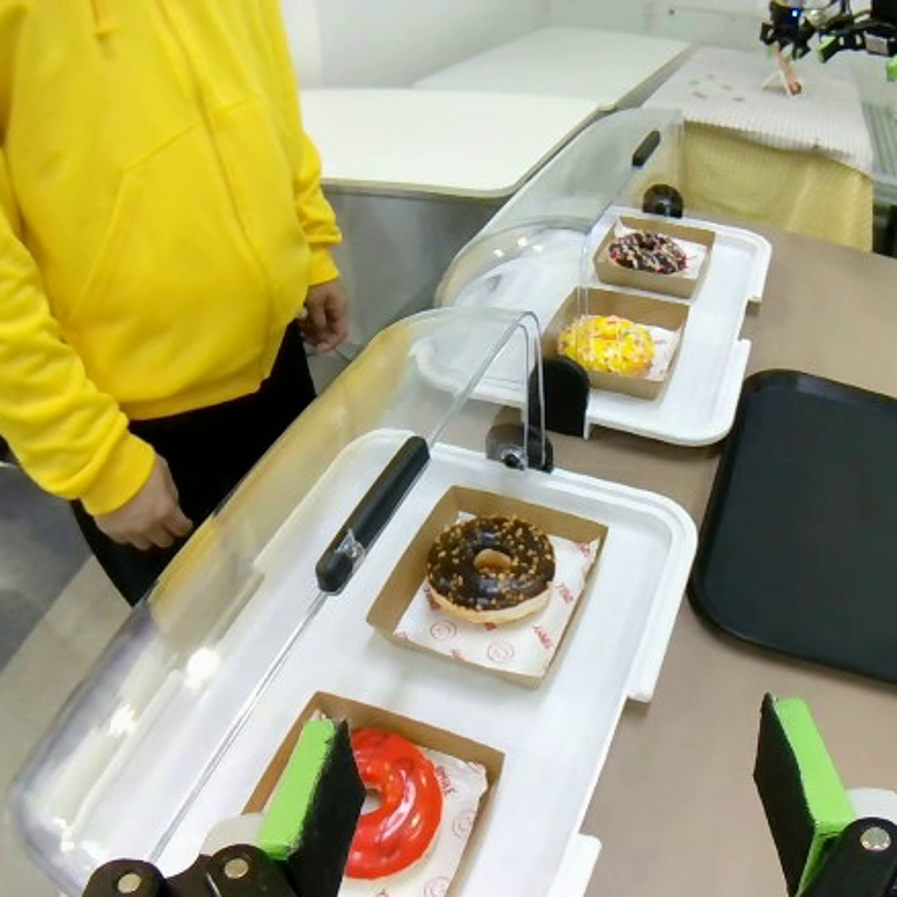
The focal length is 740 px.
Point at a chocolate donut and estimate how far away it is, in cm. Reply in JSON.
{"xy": [488, 564], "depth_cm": 52.9}
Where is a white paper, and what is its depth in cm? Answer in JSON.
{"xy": [521, 650], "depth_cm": 50.4}
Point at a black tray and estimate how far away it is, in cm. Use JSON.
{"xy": [848, 541], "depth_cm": 57.0}
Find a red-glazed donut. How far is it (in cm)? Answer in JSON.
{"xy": [392, 834], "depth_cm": 38.4}
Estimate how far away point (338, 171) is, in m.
1.184
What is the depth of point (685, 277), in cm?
83.3
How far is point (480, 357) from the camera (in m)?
0.436
